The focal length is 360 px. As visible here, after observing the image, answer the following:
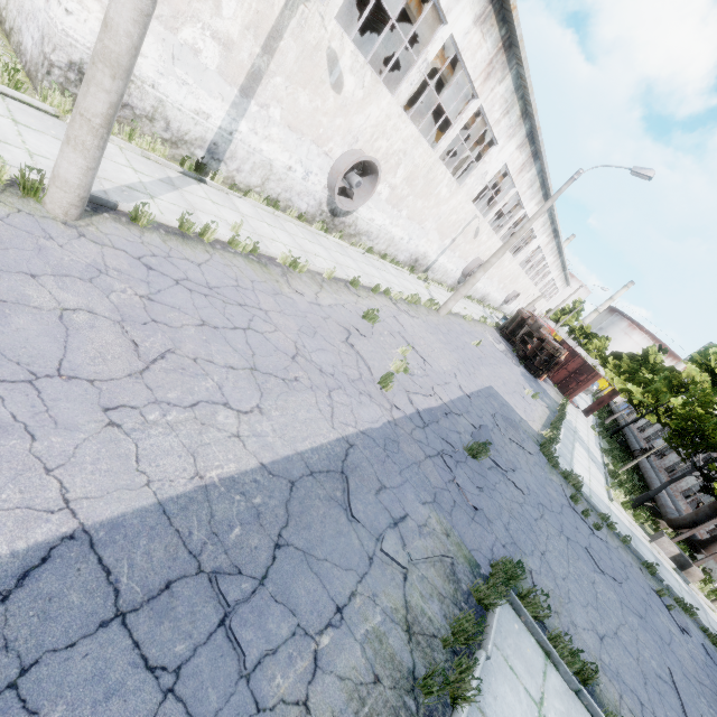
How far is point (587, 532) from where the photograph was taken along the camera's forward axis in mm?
10578

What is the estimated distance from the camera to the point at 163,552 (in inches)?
125

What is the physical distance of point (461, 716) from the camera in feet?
12.4

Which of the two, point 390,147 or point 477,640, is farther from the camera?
point 390,147

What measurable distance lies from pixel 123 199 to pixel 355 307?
634 centimetres

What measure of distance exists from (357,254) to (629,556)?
15195 mm

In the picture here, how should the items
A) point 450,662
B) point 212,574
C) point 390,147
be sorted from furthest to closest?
point 390,147 > point 450,662 > point 212,574

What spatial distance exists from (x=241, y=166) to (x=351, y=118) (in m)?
4.21

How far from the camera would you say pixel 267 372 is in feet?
19.7

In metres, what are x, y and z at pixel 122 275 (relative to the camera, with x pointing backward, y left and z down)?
(-5.39, 3.54, -1.25)

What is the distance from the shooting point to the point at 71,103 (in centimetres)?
777

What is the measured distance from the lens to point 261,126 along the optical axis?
1073 centimetres

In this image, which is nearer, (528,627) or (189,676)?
(189,676)

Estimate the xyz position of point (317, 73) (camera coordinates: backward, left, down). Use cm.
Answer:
(-1053, 120, -838)

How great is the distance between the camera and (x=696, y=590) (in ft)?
44.5

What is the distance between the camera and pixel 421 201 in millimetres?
18438

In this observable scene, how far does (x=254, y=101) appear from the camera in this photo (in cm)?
1010

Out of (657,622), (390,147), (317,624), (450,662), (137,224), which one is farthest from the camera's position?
(390,147)

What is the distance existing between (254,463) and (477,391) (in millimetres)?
10847

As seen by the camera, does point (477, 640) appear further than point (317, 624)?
Yes

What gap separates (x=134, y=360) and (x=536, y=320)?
98.1 feet

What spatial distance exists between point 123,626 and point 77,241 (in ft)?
16.8

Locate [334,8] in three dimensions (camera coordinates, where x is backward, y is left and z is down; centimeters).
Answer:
(-952, 64, -929)
